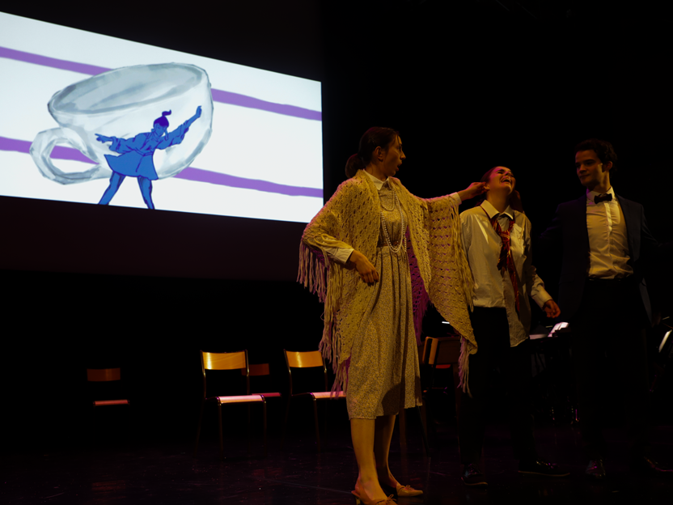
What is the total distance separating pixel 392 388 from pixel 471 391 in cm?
55

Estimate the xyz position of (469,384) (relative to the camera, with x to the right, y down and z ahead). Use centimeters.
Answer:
(56, 55, 249)

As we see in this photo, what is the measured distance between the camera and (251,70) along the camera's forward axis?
5.76 m

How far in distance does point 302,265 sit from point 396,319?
40cm

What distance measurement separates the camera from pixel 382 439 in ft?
7.17

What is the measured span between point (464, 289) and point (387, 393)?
1.91ft

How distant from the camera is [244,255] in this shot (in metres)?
5.61

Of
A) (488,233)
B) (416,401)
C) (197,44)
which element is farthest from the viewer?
(197,44)

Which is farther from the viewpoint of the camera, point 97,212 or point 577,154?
point 97,212

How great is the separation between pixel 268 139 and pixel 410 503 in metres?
4.11

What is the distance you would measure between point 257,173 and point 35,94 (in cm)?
191

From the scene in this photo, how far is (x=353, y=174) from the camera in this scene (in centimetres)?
241

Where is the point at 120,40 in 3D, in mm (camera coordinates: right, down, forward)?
(-1881, -1853, 5193)

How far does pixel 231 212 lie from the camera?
213 inches

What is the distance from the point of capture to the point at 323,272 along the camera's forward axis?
227 centimetres

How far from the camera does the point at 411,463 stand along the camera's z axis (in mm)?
3311

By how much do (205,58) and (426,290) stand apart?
13.3ft

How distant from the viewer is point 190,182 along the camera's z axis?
206 inches

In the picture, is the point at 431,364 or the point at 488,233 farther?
the point at 431,364

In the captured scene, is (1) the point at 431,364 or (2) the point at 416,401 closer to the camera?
(2) the point at 416,401

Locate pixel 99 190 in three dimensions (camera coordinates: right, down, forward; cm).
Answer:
(-196, -51, 490)

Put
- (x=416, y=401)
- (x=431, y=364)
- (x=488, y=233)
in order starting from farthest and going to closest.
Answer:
(x=431, y=364), (x=488, y=233), (x=416, y=401)

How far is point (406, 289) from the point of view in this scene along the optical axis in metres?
2.22
